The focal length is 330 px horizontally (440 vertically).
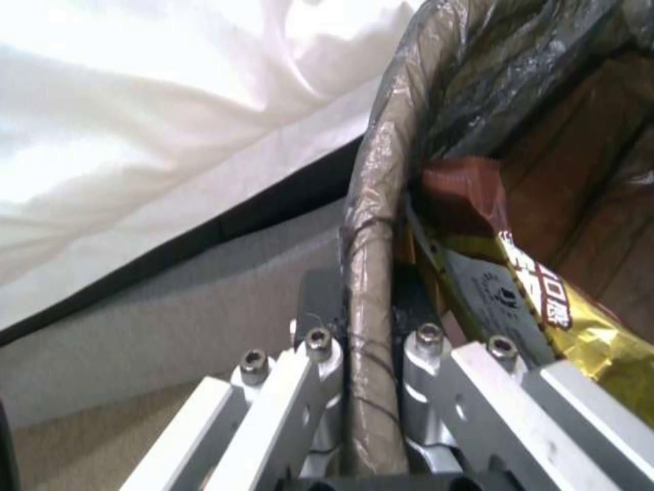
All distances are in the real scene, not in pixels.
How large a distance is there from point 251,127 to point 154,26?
9.1 centimetres

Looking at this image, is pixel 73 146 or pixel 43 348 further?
pixel 43 348

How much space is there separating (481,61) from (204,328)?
1.388 ft

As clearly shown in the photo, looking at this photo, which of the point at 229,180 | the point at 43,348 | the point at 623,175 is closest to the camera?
the point at 623,175

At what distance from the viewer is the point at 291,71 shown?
28.0cm

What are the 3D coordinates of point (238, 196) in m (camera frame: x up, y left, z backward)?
(0.039, 0.088, -0.333)

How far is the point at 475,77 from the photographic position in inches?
5.69

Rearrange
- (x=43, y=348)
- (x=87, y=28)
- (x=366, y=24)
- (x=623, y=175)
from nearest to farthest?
(x=623, y=175) < (x=87, y=28) < (x=366, y=24) < (x=43, y=348)

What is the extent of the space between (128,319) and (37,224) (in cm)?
17.7

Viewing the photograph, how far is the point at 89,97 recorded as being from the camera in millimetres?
240

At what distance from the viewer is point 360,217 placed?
0.112 meters

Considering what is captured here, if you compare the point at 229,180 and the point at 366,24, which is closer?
the point at 366,24

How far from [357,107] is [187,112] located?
0.519 feet

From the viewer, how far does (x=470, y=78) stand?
143 millimetres

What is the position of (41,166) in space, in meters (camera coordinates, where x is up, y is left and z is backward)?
(0.046, 0.215, -0.247)

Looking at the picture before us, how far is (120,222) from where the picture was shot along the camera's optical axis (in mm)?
304

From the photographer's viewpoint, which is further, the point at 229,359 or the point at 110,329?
the point at 229,359

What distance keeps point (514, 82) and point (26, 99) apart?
0.305 meters

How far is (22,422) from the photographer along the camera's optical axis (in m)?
0.485

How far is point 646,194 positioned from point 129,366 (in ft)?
1.865

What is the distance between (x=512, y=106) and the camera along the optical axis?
162 mm

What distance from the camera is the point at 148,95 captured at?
0.827 ft

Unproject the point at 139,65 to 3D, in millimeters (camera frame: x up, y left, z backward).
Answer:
(101, 137, -242)
